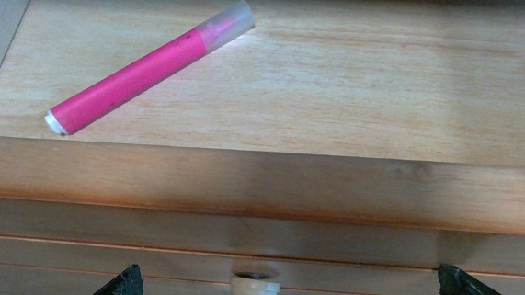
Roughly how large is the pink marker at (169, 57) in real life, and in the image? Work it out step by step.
Actual size ≈ 12.6 cm
Endpoints: (50, 127), (250, 10)
Size in the image = √((250 − 50)² + (127 − 10)²) = 232 px
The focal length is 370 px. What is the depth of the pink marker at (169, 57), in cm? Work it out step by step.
Distance from the camera = focal length × actual size ÷ size in the image = 370 × 12.6 ÷ 232 = 20.1 cm
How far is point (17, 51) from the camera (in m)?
0.217
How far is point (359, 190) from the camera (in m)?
0.077
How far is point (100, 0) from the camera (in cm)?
22.9
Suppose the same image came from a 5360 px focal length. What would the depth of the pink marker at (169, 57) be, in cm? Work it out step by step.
Distance from the camera = focal length × actual size ÷ size in the image = 5360 × 12.6 ÷ 232 = 291.1 cm
